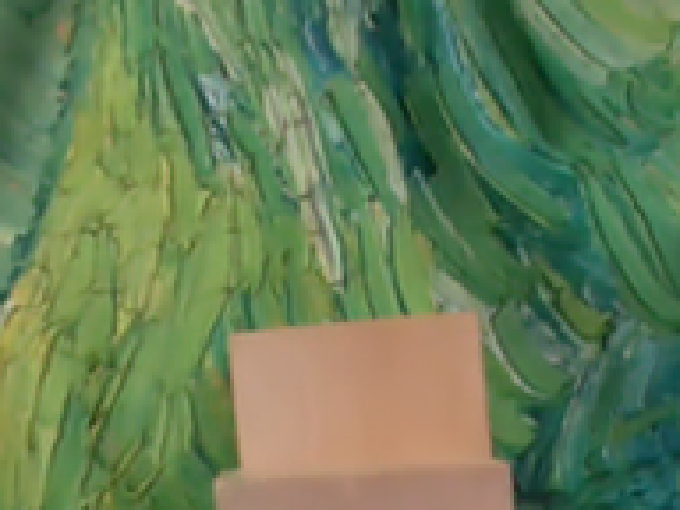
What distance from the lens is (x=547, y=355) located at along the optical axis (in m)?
0.416

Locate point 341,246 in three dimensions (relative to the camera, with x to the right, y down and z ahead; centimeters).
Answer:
(0.1, -0.2, 42.2)

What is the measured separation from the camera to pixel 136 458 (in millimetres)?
412

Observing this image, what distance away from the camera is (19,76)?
16.58 inches

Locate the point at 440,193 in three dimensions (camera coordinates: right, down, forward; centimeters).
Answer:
(2.6, -1.6, 41.5)

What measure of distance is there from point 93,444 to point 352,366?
8.7cm

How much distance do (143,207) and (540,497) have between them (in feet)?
0.422

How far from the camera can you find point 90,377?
414 millimetres

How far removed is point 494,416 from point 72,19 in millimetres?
150

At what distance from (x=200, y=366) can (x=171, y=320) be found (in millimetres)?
14

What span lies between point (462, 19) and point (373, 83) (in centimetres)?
3.0

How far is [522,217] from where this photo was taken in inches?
15.98

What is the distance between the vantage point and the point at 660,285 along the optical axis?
1.331 feet

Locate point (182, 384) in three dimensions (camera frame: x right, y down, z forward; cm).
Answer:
(-4.1, 3.3, 41.5)

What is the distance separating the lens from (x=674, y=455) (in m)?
0.418

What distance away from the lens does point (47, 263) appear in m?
0.417

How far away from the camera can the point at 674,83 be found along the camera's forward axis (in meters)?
0.431

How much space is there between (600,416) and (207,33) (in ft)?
0.471
